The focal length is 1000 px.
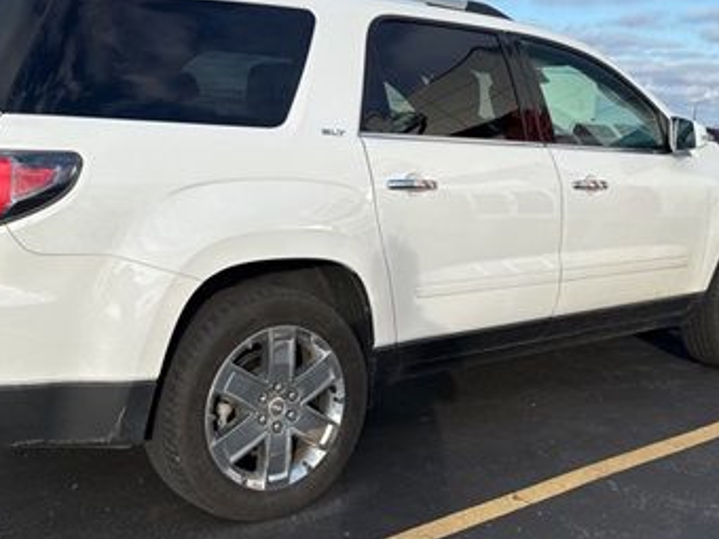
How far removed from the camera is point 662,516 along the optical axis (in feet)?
12.4

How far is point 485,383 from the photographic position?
557cm

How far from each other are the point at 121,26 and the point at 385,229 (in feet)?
4.00

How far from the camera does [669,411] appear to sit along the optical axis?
5.13 m

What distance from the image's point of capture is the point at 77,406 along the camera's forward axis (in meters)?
3.26

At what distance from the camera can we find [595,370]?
591 cm

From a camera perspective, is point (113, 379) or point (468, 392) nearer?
point (113, 379)

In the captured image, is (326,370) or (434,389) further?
(434,389)

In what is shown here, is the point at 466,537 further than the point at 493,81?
No

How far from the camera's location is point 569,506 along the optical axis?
389 cm

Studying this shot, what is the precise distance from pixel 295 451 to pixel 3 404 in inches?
44.4

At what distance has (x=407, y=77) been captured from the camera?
13.5 feet

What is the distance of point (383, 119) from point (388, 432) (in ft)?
5.19

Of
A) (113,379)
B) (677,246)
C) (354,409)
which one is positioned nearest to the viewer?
(113,379)

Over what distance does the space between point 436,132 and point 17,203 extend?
1760 mm

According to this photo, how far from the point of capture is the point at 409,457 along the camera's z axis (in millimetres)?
4411

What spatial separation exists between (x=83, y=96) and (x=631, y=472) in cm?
270

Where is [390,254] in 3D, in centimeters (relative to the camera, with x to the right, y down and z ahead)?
(12, -6, 392)

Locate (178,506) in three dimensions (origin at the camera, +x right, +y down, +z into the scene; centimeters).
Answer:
(-70, 92, 386)

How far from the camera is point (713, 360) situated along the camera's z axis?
231 inches

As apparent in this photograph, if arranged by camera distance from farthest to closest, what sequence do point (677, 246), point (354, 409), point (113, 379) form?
1. point (677, 246)
2. point (354, 409)
3. point (113, 379)

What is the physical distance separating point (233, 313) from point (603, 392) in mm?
2716

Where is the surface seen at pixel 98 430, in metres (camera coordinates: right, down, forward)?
(-0.87, 0.53, 3.31)
